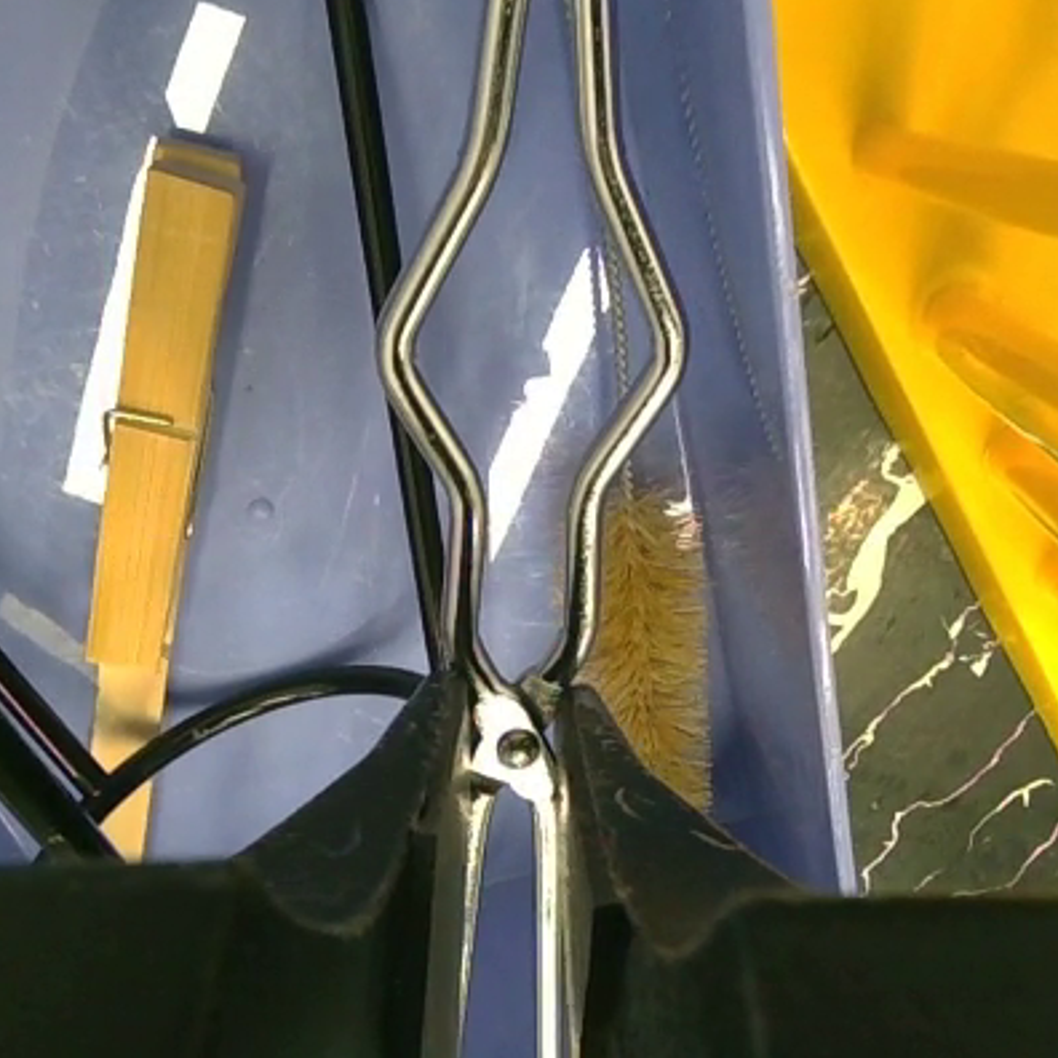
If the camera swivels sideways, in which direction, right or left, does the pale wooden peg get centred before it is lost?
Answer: left
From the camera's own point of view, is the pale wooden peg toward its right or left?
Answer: left
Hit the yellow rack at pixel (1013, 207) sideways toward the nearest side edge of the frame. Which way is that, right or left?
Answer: right
